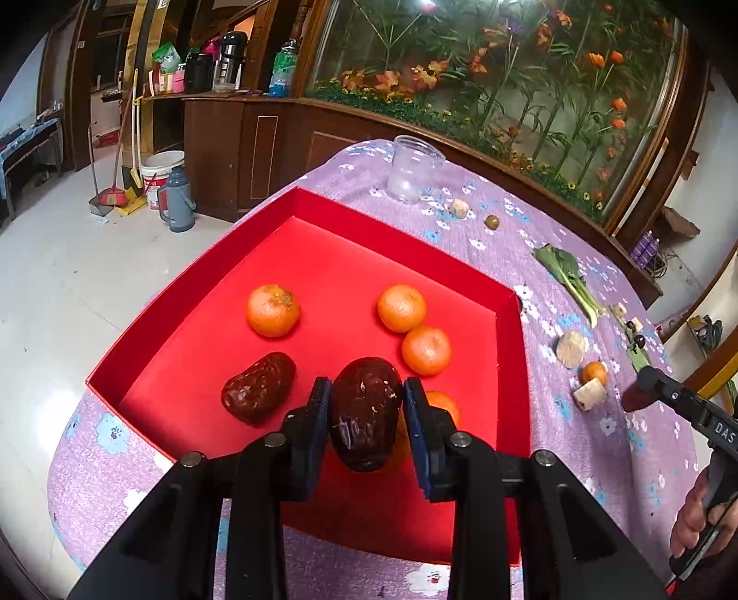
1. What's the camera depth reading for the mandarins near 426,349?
approx. 0.176 meters
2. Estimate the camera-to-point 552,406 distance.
approx. 0.205 meters
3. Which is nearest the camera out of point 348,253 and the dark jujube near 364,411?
the dark jujube near 364,411
